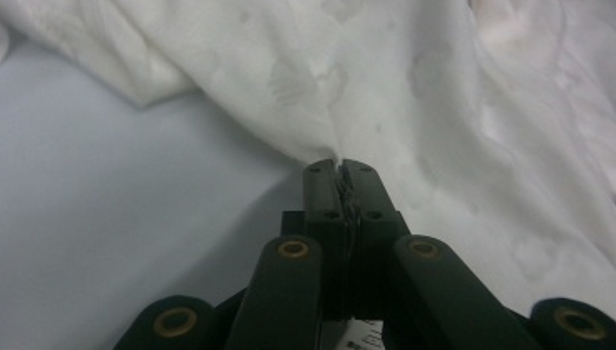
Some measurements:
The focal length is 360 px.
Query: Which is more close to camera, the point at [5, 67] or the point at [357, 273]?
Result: the point at [357, 273]
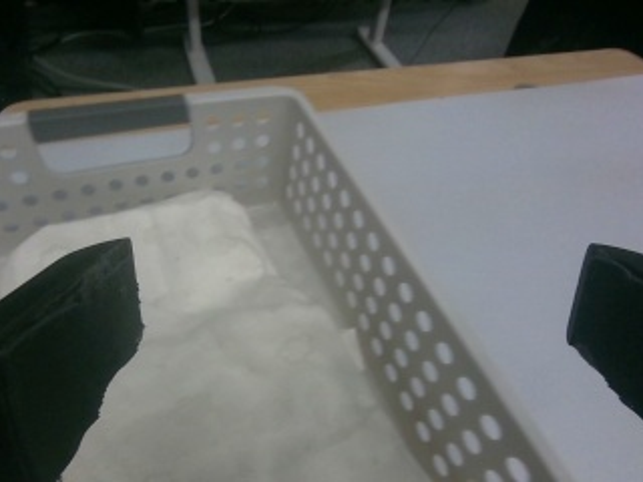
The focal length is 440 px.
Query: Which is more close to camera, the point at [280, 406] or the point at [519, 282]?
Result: the point at [280, 406]
